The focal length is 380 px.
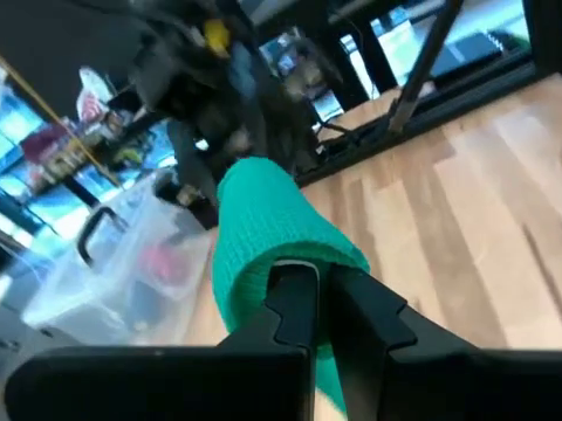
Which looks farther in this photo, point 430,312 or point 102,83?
point 102,83

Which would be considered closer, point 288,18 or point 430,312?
point 430,312

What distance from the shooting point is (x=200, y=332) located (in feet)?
1.77

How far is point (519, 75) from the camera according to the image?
1.718 feet

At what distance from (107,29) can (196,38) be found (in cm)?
341.5

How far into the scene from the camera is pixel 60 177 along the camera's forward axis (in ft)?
7.77

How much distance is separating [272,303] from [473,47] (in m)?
0.69

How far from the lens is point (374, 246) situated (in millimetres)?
476

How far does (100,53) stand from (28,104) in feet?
3.72

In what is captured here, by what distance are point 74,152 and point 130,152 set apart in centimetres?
137.3

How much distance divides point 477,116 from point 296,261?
54.5cm

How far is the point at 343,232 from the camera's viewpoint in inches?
20.71

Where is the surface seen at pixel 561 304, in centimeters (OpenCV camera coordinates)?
(23.4, 7.9, 31.2)

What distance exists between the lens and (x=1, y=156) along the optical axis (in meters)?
4.05

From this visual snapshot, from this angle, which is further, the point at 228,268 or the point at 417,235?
the point at 417,235

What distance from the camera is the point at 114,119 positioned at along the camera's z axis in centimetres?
232.3

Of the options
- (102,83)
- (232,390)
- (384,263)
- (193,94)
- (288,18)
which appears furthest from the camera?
(102,83)

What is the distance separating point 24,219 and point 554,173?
5223mm

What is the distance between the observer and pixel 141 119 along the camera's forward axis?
2.11 meters

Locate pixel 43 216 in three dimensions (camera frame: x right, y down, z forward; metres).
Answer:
(-2.763, 0.075, 4.372)

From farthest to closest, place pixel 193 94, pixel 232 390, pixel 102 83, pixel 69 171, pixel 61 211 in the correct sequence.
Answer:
pixel 61 211, pixel 102 83, pixel 69 171, pixel 193 94, pixel 232 390

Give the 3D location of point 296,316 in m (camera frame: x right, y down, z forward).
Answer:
(0.003, 0.020, 0.071)

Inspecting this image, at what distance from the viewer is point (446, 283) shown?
0.38 metres
